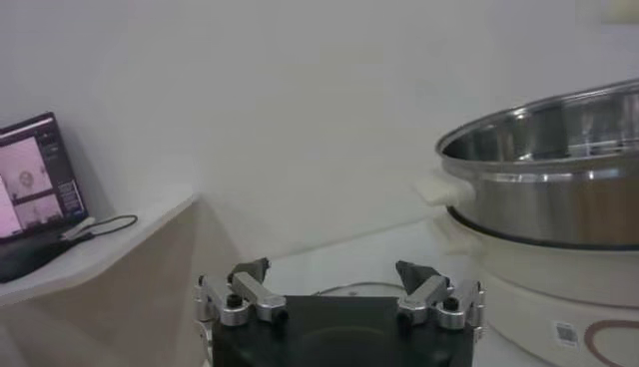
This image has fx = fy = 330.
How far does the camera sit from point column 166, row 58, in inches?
Around 26.5 in
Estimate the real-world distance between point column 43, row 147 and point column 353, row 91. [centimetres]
Around 67.9 cm
